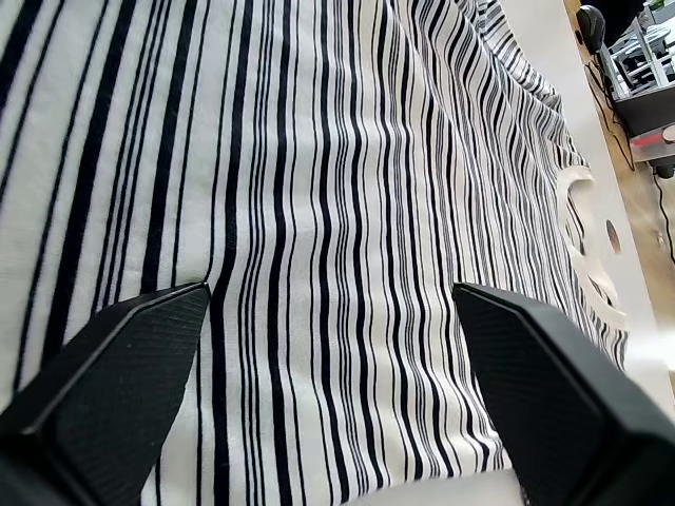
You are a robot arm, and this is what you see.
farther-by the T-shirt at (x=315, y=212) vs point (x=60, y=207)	4.9 cm
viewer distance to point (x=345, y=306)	12.9 cm
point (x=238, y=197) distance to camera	10.9 cm
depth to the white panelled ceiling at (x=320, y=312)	No white panelled ceiling visible
